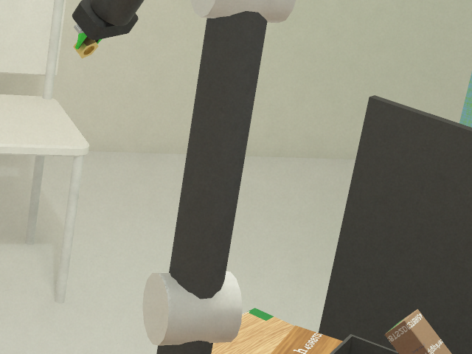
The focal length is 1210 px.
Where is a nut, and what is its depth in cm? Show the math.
Position in the image: (86, 47)
Edges: (77, 52), (94, 41)
Apparent size = sqrt((94 - 77)^2 + (52 - 41)^2) = 20 px
True size: about 3.2 cm
Distance = focal length * true size / apparent size = 1210 * 3.2 / 20 = 193.6 cm
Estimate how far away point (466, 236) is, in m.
1.935
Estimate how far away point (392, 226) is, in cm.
200.7
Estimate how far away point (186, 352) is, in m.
1.450
